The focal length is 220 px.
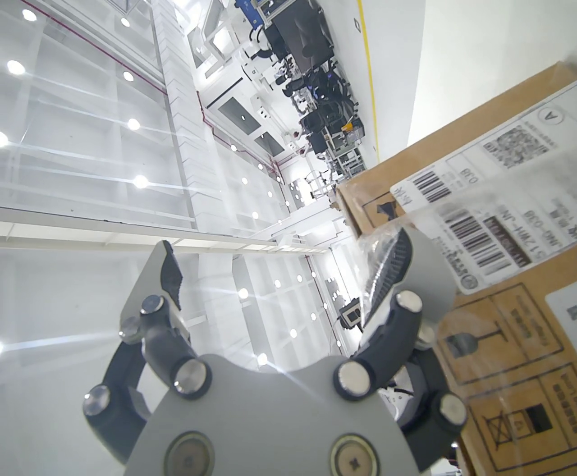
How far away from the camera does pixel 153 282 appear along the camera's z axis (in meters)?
0.091

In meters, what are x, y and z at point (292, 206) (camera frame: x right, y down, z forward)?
(0.450, -0.913, 7.920)

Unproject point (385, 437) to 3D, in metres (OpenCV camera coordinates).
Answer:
(0.024, 0.046, 0.044)

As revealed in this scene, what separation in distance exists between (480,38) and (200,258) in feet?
14.097

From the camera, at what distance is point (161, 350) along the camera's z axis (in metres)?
0.064

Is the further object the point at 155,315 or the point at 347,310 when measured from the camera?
the point at 347,310

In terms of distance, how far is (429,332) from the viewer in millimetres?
73

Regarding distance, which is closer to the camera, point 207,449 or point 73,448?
point 207,449

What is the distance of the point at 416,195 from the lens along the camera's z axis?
10.8 centimetres

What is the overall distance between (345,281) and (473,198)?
7.744 meters

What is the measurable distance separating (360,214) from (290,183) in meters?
7.994

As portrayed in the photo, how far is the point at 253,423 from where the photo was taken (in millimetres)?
47

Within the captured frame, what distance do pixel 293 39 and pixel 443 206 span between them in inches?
162.68

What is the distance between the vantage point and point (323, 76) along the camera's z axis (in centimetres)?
395.8

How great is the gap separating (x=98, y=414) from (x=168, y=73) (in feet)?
20.191

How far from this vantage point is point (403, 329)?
0.212 ft

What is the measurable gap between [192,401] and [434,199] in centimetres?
12.5

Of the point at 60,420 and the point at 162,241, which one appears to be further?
the point at 60,420

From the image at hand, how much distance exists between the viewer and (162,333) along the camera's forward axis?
2.69 inches

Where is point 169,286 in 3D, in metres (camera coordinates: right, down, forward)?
(-0.049, 0.024, 0.095)

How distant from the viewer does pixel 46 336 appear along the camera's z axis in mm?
2128

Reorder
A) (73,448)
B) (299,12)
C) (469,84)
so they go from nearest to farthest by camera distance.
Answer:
1. (469,84)
2. (73,448)
3. (299,12)

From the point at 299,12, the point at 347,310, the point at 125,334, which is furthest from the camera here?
the point at 299,12
